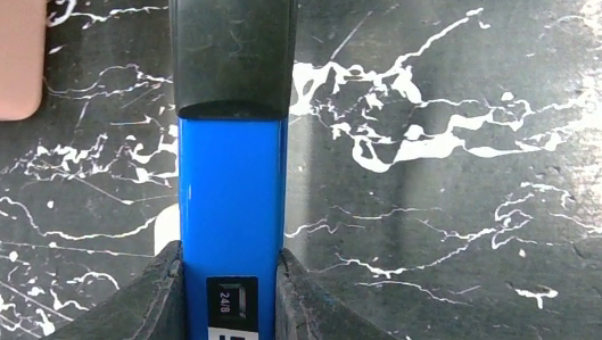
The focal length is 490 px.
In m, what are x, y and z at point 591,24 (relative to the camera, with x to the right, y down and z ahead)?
(0.126, -0.063, 0.234)

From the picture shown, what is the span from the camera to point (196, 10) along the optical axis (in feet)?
0.330

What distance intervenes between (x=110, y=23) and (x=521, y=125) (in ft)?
0.782

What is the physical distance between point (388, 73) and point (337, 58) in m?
0.027

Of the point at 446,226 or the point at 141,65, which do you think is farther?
the point at 141,65

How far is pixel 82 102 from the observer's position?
30.3cm

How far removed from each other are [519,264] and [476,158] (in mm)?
52

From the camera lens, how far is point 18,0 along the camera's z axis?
11.00 inches

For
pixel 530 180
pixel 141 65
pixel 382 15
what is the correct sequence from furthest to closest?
pixel 141 65 → pixel 382 15 → pixel 530 180

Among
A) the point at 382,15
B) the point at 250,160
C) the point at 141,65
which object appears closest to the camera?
the point at 250,160

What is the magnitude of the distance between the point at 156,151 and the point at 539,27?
20.6cm

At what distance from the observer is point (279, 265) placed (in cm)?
12.1

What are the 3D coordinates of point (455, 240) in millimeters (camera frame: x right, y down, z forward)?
(73, 34, 243)

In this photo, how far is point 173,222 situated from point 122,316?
0.664ft

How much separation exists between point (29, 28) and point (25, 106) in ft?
0.156

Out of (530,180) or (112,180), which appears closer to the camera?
(530,180)

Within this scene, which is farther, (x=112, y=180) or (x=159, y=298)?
(x=112, y=180)

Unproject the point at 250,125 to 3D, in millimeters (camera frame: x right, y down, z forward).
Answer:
(-11, -10, 111)

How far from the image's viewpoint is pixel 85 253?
297 millimetres

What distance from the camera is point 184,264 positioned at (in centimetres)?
11.8

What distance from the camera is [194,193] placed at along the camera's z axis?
113 mm

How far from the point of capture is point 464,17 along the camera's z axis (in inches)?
9.76

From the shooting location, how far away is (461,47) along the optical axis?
24.7 centimetres
